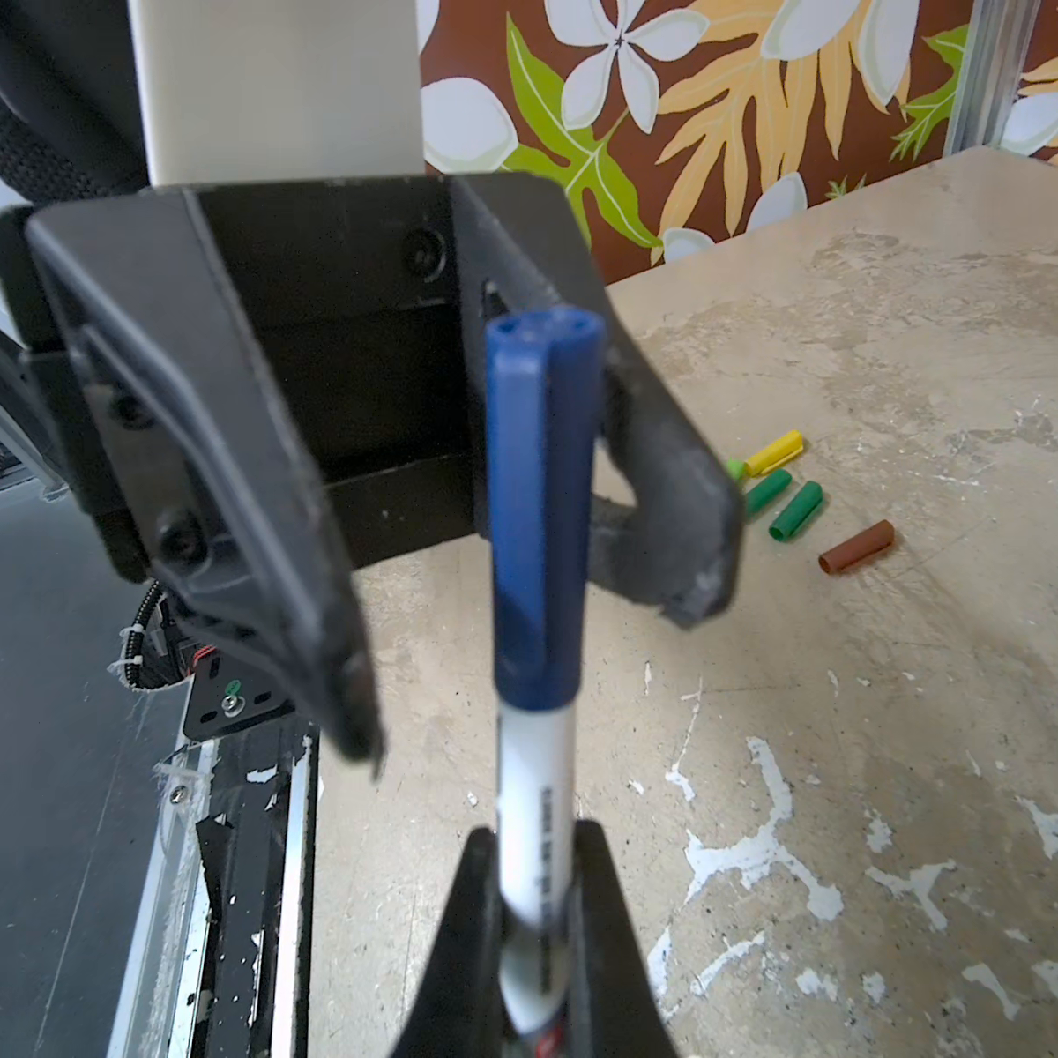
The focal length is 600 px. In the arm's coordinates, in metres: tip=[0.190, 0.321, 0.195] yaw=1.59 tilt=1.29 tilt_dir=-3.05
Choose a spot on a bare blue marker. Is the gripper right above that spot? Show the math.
Bare blue marker: at (534, 817)
Where the gripper would land: (634, 1053)
Error right in the image ≈ 0.010 m, after correcting for the viewing angle (in raw pixels, the point is left of the landing spot)
Error up in the image ≈ -0.005 m, after correcting for the viewing angle (in raw pixels, the point is above the landing spot)
Image right, in the arm's axes = (cos(yaw), sin(yaw)) = (cos(1.59), sin(1.59)) = (-0.019, 1.000)
Image up, in the arm's axes = (-sin(yaw), cos(yaw)) = (-1.000, -0.019)
Move = error right × image right + error up × image up = 0.010 × (-0.019, 1.000) + (-0.005) × (-1.000, -0.019) = (0.005, 0.010) m
New position = tip + move = (0.190, 0.321) + (0.005, 0.010) = (0.195, 0.331) m
Length of the move = √(0.005² + 0.010²) = 0.011 m
Lined up (within 0.02 m)? 0.011 < 0.02, so yes
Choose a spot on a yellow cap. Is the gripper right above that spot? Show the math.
Yellow cap: at (787, 446)
Where the gripper would land: (634, 1053)
Error right in the image ≈ 0.142 m
Error up in the image ≈ 0.279 m
Image right, in the arm's axes = (cos(yaw), sin(yaw)) = (cos(1.59), sin(1.59)) = (-0.019, 1.000)
Image up, in the arm's axes = (-sin(yaw), cos(yaw)) = (-1.000, -0.019)
Move = error right × image right + error up × image up = 0.142 × (-0.019, 1.000) + 0.279 × (-1.000, -0.019) = (-0.282, 0.137) m
New position = tip + move = (0.190, 0.321) + (-0.282, 0.137) = (-0.092, 0.458) m
Length of the move = √((-0.282)² + 0.137²) = 0.314 m
Lined up (within 0.02 m)? 0.314 ≥ 0.02, so no
